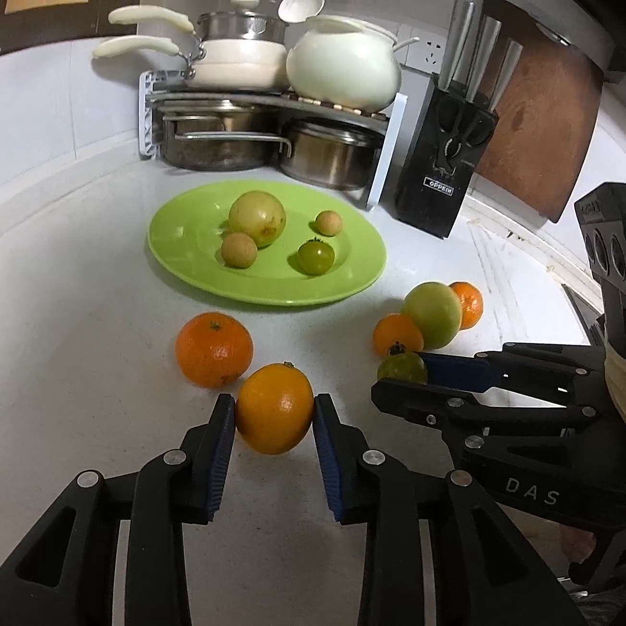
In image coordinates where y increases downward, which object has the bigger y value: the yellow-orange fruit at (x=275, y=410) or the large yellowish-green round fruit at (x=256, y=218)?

the yellow-orange fruit

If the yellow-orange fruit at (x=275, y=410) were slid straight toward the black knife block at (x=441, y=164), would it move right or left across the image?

right

